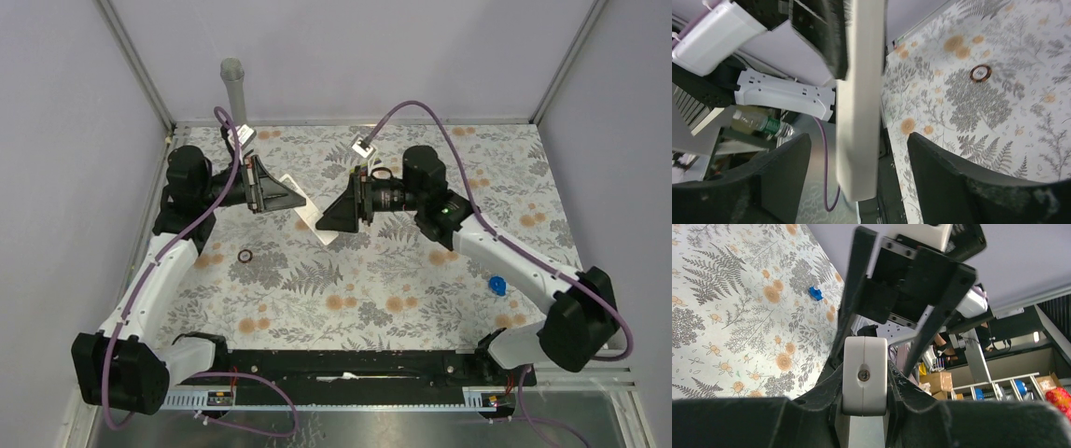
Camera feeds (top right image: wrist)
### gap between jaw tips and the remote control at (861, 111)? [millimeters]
25 millimeters

